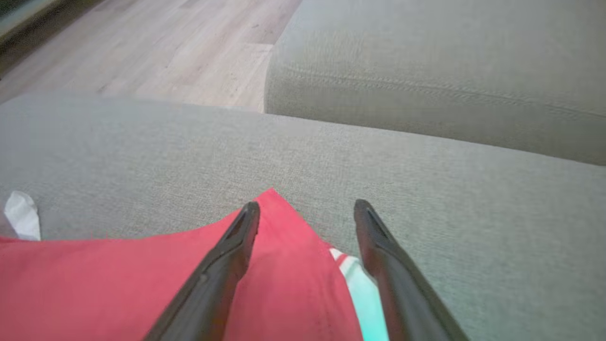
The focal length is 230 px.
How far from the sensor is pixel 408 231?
0.15 metres

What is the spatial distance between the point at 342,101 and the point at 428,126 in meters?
0.12

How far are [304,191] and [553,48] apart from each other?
0.36 meters

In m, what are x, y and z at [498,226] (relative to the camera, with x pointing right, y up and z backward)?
(0.127, -0.024, -0.149)

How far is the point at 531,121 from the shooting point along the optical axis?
0.27m

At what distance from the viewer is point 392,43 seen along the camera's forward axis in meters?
0.30

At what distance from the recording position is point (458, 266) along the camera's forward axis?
13.8cm

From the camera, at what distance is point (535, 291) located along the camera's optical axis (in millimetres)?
126

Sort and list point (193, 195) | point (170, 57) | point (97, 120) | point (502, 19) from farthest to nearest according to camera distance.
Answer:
1. point (170, 57)
2. point (502, 19)
3. point (97, 120)
4. point (193, 195)

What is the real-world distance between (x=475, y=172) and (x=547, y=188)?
0.157 feet

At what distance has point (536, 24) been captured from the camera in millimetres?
278

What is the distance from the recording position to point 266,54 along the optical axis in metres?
0.94

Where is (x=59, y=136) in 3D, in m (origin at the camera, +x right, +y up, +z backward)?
(-0.279, 0.061, -0.256)

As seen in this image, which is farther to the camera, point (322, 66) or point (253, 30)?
point (253, 30)

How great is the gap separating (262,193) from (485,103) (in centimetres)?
29.3

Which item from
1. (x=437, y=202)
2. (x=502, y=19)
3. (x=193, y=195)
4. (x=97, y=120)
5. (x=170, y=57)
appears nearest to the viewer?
(x=437, y=202)

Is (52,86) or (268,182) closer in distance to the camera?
(268,182)

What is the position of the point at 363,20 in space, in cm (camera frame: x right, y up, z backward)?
(8.6, 24.1, -32.9)

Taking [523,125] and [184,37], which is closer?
[523,125]

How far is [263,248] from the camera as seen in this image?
14.8 cm

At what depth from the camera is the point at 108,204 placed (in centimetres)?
19.0

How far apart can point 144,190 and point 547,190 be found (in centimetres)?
30.2

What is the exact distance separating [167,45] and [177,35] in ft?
0.26
